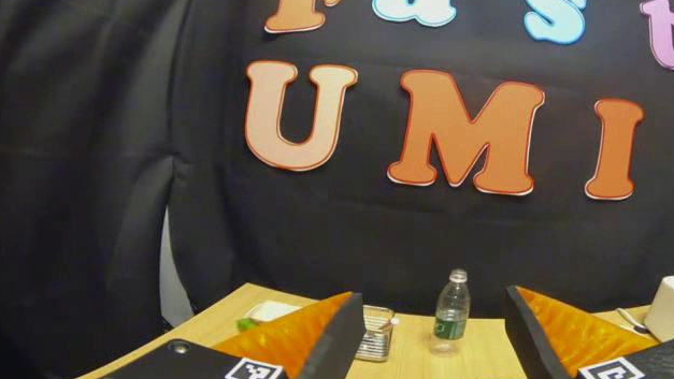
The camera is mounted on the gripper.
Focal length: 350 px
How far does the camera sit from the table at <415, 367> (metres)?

It's 0.581 metres away.

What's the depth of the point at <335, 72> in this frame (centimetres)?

Looks like 82.5 centimetres.

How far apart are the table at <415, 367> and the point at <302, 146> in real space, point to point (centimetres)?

Looks like 65.0 centimetres.

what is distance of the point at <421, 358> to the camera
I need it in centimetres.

61.4 centimetres.

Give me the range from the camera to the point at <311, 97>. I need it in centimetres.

Roughly 86.1 centimetres.

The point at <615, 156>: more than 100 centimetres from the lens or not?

No

